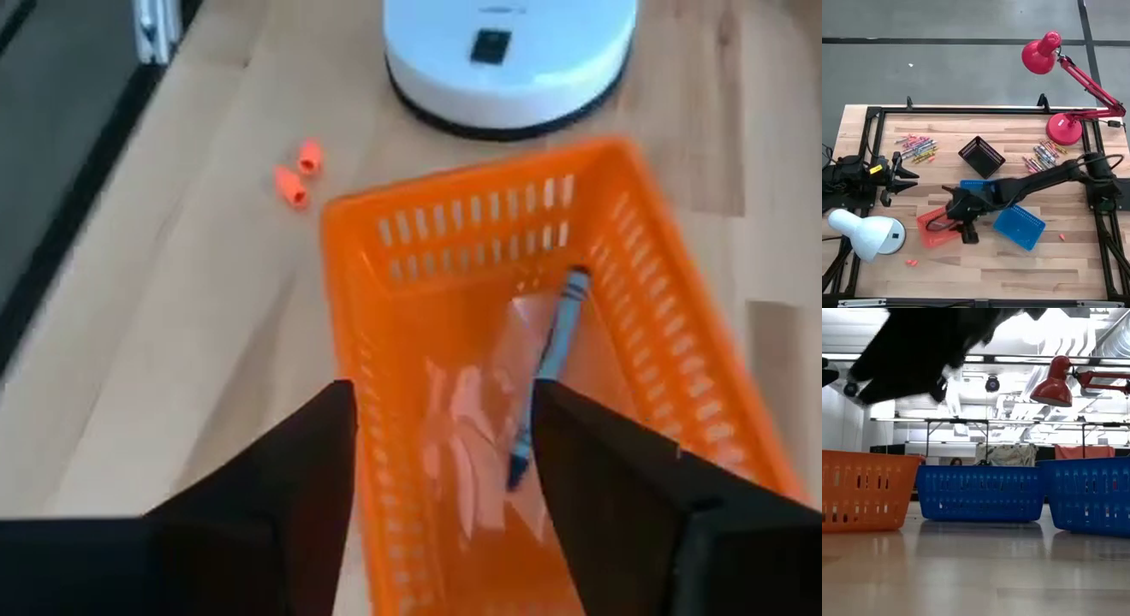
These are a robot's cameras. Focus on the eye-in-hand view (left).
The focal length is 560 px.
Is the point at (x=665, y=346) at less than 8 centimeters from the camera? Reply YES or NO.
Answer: NO
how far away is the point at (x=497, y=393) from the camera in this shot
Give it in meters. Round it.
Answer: 0.22
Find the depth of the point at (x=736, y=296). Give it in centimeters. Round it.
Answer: 22
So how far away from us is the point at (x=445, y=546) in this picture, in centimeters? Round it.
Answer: 19
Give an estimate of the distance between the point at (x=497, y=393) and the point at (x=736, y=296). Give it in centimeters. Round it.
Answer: 10
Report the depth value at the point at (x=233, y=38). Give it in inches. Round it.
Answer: 13
